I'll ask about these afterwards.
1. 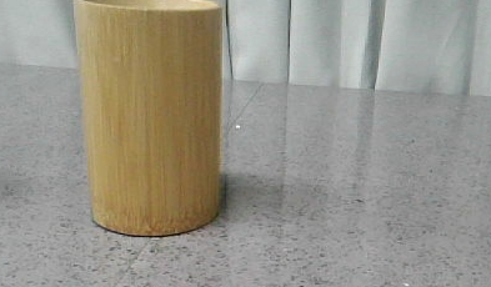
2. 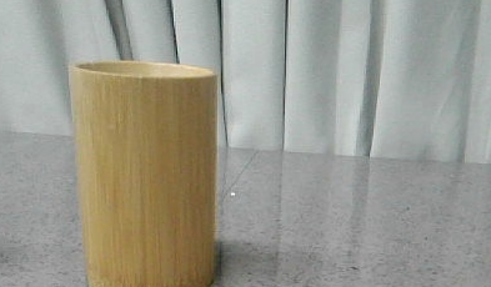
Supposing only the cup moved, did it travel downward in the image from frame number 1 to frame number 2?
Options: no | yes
yes
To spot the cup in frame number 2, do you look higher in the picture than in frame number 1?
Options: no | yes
no
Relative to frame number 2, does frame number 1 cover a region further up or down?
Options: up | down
down
